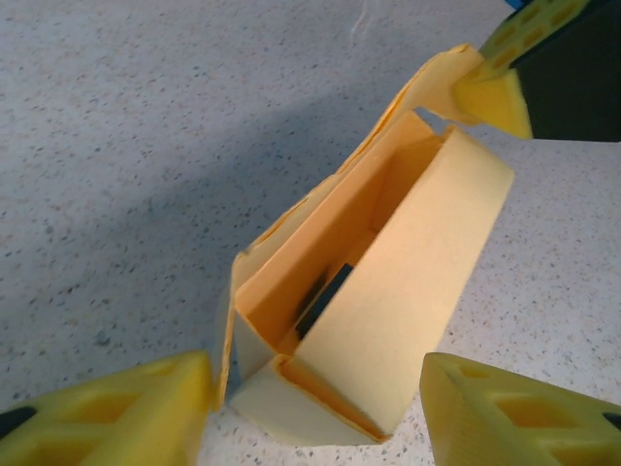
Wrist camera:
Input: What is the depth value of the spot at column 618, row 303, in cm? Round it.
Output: Around 31 centimetres
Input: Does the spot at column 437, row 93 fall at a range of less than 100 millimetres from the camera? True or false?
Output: False
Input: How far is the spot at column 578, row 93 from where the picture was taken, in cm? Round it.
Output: Around 14 centimetres
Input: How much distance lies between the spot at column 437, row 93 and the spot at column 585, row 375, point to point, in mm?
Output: Around 231 millimetres
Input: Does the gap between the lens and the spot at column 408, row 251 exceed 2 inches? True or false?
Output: True
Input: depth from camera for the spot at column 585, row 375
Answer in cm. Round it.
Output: Around 26 centimetres
